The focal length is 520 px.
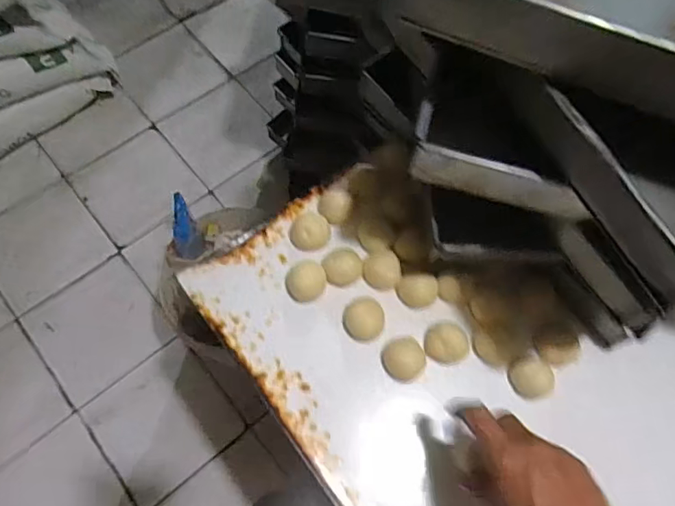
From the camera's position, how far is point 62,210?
1430mm

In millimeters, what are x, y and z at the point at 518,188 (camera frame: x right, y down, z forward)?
(153, -55, 441)

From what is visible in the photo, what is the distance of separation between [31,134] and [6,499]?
948 mm

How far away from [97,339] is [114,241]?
0.265m

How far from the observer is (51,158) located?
1469 mm

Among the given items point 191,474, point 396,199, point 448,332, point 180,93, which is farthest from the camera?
point 180,93

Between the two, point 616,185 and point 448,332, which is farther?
point 448,332

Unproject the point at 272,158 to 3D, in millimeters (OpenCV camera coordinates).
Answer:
(-183, -268, 1475)

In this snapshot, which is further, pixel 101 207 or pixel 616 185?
pixel 101 207

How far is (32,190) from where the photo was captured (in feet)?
4.734

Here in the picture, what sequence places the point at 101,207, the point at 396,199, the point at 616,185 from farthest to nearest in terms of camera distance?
1. the point at 101,207
2. the point at 396,199
3. the point at 616,185

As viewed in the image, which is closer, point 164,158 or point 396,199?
point 396,199

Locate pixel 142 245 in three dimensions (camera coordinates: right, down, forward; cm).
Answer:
(-53.4, -2.0, 143.1)

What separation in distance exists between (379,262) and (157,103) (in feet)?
4.019

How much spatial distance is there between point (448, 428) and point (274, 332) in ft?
0.719

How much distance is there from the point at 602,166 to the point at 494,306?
263mm

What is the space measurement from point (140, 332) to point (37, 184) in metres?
0.520

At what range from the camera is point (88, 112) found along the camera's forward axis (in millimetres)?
1515

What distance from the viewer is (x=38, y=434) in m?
1.281

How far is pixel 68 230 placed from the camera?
4.653 ft

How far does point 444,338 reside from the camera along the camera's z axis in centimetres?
57.4

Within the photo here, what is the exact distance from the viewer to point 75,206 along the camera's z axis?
1437 mm

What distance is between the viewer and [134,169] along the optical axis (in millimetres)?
1491
